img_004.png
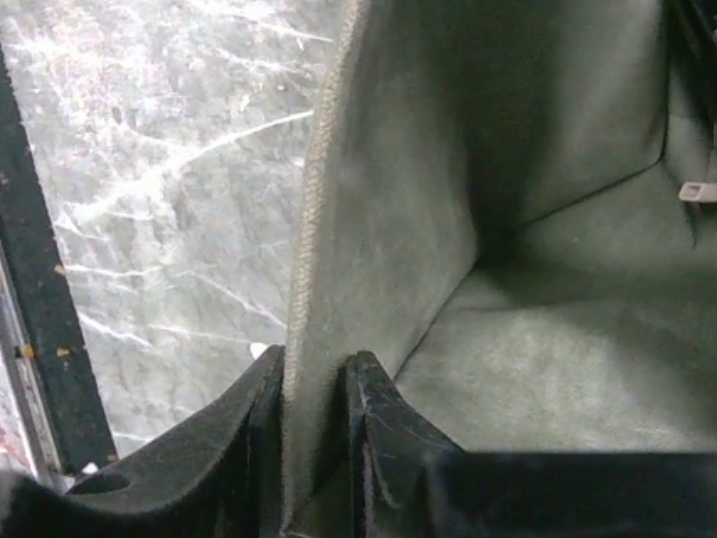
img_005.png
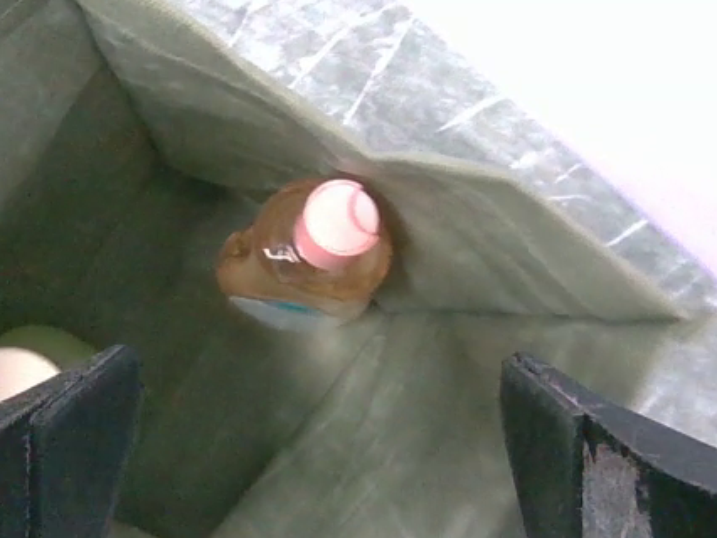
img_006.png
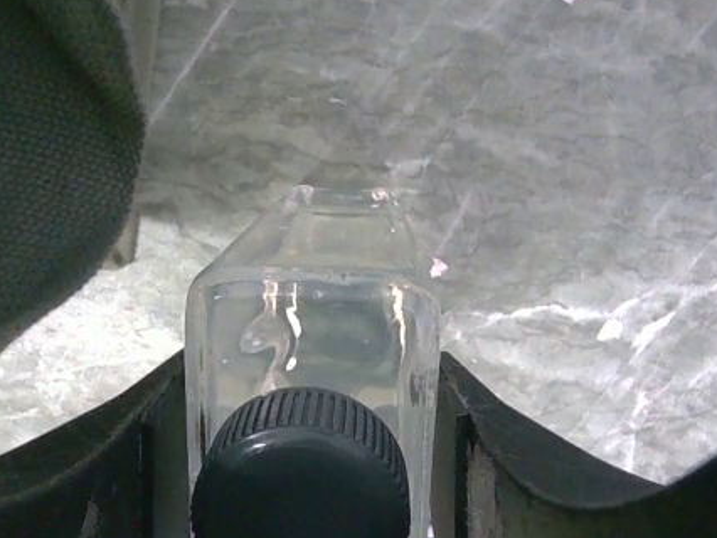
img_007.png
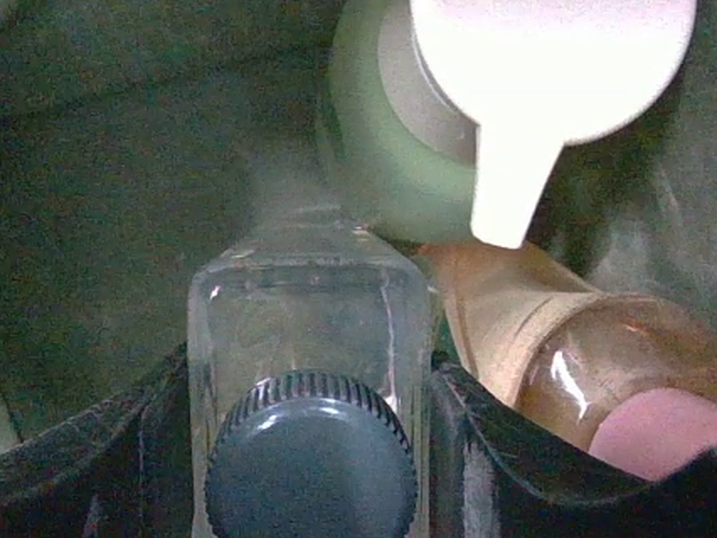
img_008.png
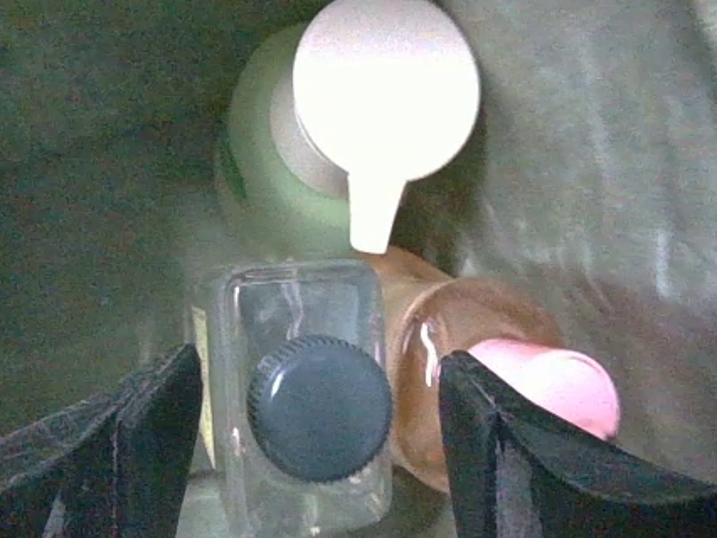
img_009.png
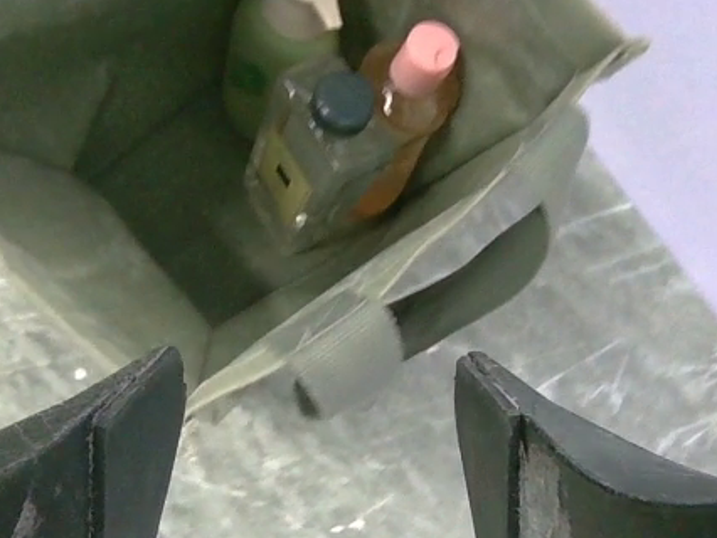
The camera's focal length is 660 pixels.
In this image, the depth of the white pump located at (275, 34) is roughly 0.413 meters.
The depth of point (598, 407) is 0.566 meters.
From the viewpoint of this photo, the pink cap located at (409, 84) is 0.376 meters away.
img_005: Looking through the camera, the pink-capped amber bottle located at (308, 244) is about 0.264 meters away.
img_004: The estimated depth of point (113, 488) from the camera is 0.082 meters.
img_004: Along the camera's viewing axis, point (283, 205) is 0.269 meters out.
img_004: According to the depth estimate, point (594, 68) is 0.256 meters from the camera.
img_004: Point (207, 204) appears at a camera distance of 0.268 meters.
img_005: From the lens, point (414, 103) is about 0.498 meters away.
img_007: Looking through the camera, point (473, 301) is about 0.175 meters away.
